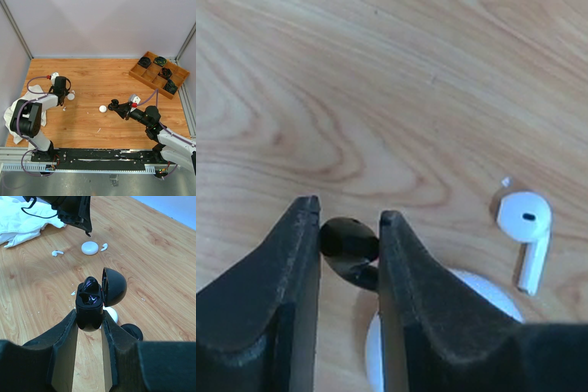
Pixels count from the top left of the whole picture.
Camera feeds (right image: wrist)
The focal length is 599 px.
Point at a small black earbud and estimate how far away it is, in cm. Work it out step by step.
Pixel: (350, 240)
Edge pixels: (347, 282), (350, 219)
Apparent size = sqrt((350 - 347)**2 + (282 - 219)**2) = 63 px
Real size ~ 1.6 cm
Distance = focal length * real size / apparent size = 599 * 1.6 / 63 = 15.2 cm
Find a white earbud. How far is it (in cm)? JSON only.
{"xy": [526, 223], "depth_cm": 18.4}
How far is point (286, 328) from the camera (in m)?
0.07
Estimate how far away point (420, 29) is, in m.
0.19
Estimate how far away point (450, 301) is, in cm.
8.7
